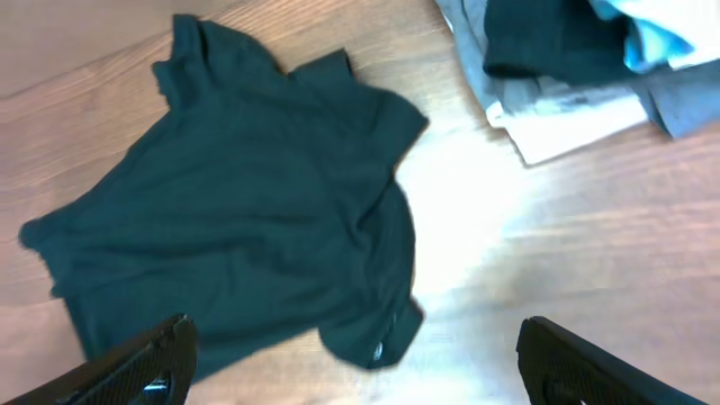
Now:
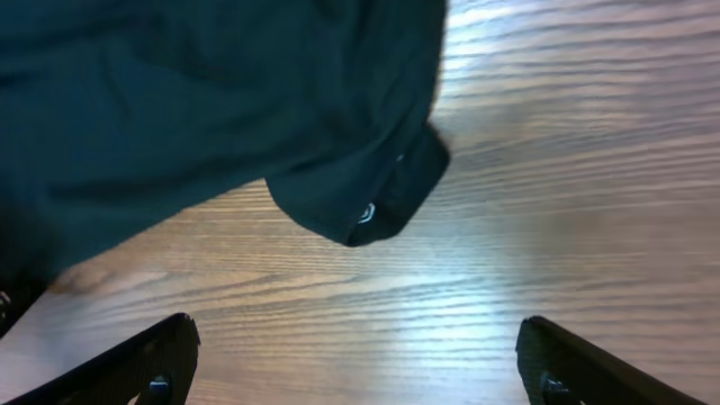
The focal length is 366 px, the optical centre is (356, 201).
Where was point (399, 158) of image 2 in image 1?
[394, 317]
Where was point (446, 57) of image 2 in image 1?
[415, 264]
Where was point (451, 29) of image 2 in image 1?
[417, 251]
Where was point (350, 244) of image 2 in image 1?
[368, 371]
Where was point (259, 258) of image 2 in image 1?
[306, 386]
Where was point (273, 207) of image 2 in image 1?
[319, 349]
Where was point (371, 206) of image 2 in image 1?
[380, 345]
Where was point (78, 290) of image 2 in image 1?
out of view
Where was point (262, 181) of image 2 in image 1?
[315, 331]
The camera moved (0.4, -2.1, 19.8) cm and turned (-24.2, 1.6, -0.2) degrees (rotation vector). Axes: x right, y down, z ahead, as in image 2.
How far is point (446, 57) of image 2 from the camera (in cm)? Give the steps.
In image 1: (415, 264)
Lens distortion: small
With the camera's turn undone = (415, 264) rotated by (24.2, -1.6, 0.2) degrees = (405, 107)
Shift in y = 107 − 57 = 50 px
Pixels from centre = 107 − 201 = -94 px
Depth = (focal length × move down − pixels from centre × move ahead) ÷ shift = (366 × (-2.1) − (-94) × 19.8) ÷ 50 = (-768.6 − (-1861.2)) ÷ 50 = 1092.6 ÷ 50 = 21.9 cm
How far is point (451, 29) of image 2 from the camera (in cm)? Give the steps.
In image 1: (417, 251)
Lens distortion: small
With the camera's turn undone = (417, 251) rotated by (24.2, -1.6, 0.2) degrees = (408, 93)
Shift in y = 93 − 29 = 64 px
Pixels from centre = 93 − 201 = -108 px
Depth = (focal length × move down − pixels from centre × move ahead) ÷ shift = (366 × (-2.1) − (-108) × 19.8) ÷ 64 = (-768.6 − (-2138.4)) ÷ 64 = 1369.8 ÷ 64 = 21.4 cm
